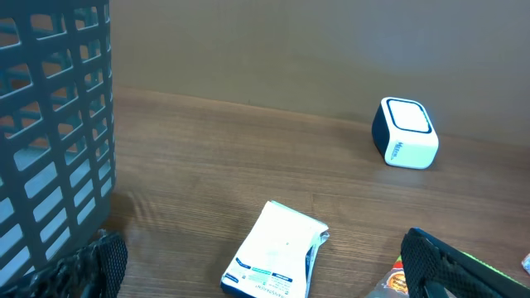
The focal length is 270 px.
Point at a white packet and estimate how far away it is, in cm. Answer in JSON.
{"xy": [267, 273], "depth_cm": 24.8}
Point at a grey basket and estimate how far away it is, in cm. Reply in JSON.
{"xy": [58, 156], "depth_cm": 18.8}
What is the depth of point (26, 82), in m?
0.164
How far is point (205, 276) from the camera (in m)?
0.263
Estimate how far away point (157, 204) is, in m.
0.333
